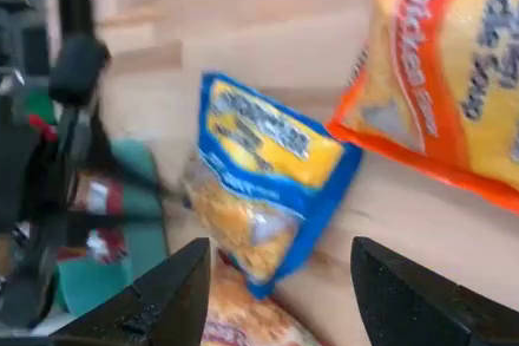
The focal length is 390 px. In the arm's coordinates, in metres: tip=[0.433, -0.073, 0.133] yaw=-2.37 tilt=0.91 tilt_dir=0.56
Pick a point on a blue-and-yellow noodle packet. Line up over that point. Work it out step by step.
Blue-and-yellow noodle packet: at (270, 171)
Going straight down, the gripper lands at: (479, 202)
Offset right in the image ≈ -0.114 m
Offset up in the image ≈ 0.006 m
Image right, in the arm's axes = (cos(yaw), sin(yaw)) = (cos(-2.37), sin(-2.37)) = (-0.717, -0.697)
Image up, in the arm's axes = (-sin(yaw), cos(yaw)) = (0.697, -0.717)
Move = offset right × image right + offset up × image up = -0.114 × (-0.717, -0.697) + 0.006 × (0.697, -0.717) = (0.086, 0.075) m
Target = tip + move = (0.433, -0.073) + (0.086, 0.075) = (0.519, 0.002) m
Length of the move = √(0.086² + 0.075²) = 0.114 m
Lined up to begin with (within 0.02 m)? 0.114 ≥ 0.02, so no
